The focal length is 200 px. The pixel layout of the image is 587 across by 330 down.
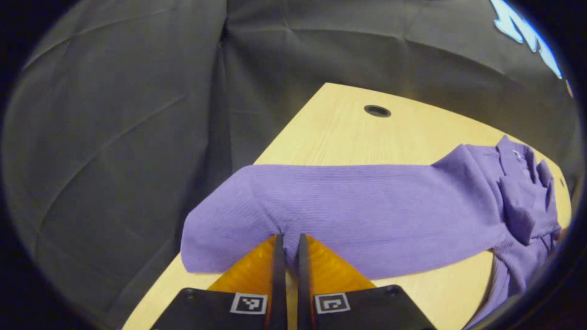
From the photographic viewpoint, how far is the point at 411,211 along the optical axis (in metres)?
0.173

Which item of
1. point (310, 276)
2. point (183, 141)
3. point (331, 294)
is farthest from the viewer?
point (183, 141)

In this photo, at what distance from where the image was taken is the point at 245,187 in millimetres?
190

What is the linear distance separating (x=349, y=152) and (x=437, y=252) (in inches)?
7.24

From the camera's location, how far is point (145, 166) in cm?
48.1

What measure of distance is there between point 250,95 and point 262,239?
0.686 meters

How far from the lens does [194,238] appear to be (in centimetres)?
14.4

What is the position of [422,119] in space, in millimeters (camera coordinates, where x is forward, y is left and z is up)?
(358, -289, 113)

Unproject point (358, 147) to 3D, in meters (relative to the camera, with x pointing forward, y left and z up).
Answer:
(0.269, -0.094, 0.028)

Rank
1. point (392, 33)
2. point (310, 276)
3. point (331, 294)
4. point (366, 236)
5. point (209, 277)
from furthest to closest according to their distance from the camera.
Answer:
point (392, 33)
point (366, 236)
point (209, 277)
point (310, 276)
point (331, 294)

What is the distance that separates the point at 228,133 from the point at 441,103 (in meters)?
0.834

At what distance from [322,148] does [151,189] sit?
22.53 inches

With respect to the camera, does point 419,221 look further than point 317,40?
No

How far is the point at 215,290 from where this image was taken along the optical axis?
0.073 metres

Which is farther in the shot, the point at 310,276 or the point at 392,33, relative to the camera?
the point at 392,33

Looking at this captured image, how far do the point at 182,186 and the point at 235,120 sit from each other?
386 millimetres

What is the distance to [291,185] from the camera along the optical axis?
201mm

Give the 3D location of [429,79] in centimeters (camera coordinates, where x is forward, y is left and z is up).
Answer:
(39.8, -38.3, 26.8)

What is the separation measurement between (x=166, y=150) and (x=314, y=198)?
1.875 feet

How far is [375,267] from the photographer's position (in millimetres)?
131

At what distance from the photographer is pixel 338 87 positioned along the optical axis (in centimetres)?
50.1

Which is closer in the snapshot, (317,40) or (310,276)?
(310,276)

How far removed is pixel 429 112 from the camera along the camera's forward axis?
15.47 inches
